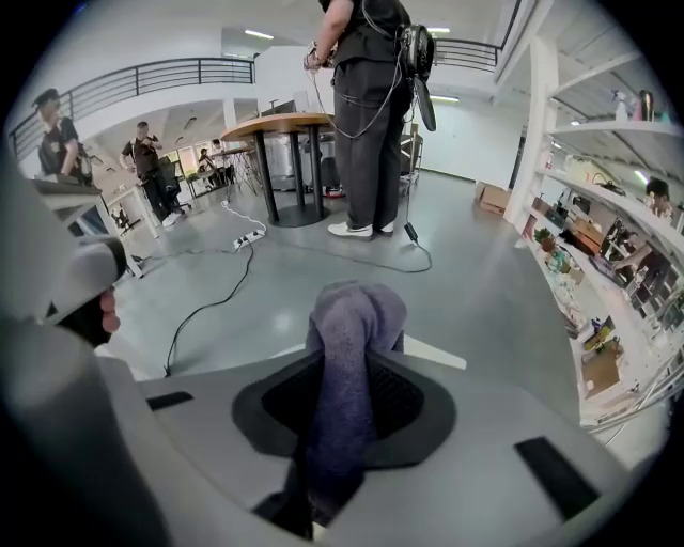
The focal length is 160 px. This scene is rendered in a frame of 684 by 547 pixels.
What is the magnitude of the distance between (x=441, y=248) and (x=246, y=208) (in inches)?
80.08

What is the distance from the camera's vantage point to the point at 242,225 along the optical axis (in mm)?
1307

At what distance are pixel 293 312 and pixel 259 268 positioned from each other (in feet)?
1.252

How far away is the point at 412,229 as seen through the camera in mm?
970

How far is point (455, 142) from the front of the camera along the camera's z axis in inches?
127.97

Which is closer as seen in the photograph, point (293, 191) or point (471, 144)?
point (293, 191)

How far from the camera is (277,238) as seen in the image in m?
1.085

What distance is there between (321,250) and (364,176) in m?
0.478

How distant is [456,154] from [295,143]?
15.622ft

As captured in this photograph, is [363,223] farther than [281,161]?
No

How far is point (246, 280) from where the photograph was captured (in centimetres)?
75.8

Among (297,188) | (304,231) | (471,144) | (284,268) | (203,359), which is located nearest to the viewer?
(203,359)

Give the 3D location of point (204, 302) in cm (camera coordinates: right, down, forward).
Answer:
(-67.1, 16.8, 63.4)

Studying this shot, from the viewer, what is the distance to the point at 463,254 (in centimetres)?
89.9

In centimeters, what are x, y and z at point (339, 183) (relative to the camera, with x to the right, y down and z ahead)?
(-4.2, -96.6, 170.5)

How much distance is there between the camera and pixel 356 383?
0.279ft

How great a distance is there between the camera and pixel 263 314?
0.604 meters

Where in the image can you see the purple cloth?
(354, 322)
